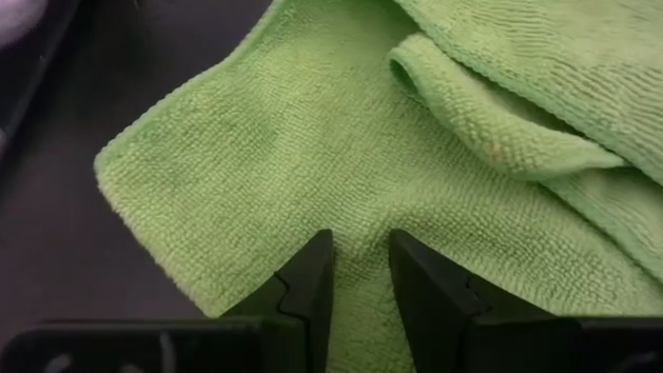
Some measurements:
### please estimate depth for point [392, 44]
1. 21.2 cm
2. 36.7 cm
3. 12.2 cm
3

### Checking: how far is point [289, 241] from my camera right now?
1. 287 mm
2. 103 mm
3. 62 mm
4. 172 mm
2

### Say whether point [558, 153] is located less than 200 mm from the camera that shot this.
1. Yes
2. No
1

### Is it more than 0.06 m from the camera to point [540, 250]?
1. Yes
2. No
1

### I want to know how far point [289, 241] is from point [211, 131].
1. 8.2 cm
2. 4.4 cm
2

